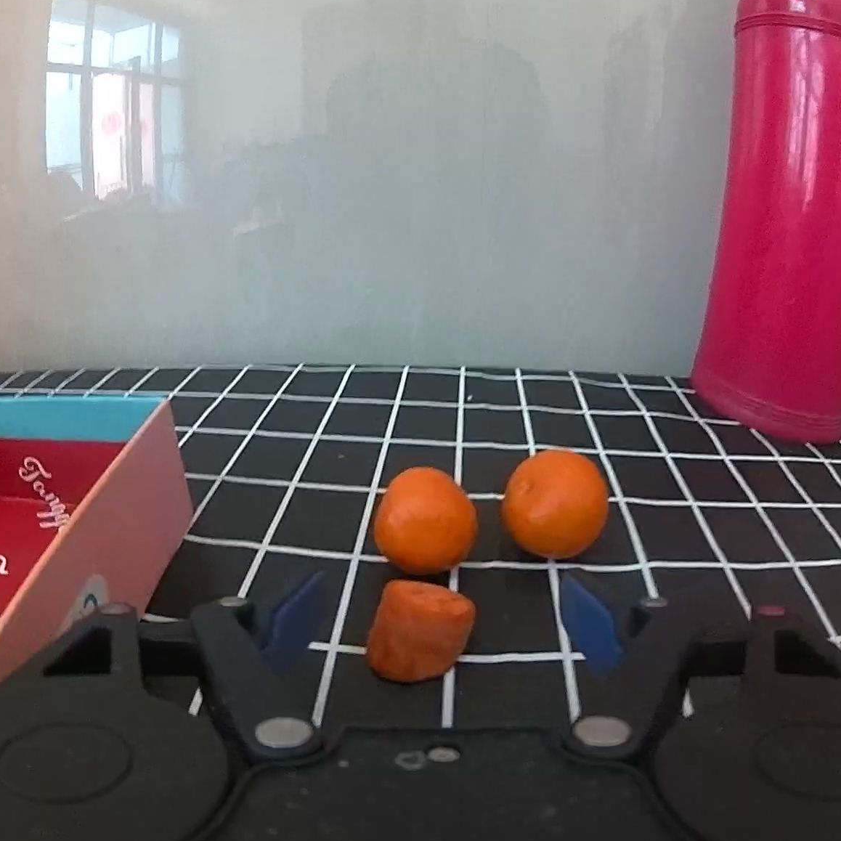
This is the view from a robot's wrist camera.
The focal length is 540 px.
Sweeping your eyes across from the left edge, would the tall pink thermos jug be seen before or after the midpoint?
after
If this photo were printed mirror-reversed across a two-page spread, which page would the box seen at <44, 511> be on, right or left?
right
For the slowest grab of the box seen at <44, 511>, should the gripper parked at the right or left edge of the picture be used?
right
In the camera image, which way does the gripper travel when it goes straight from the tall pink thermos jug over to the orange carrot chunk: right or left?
left
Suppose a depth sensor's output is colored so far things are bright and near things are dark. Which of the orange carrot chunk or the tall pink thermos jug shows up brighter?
the tall pink thermos jug
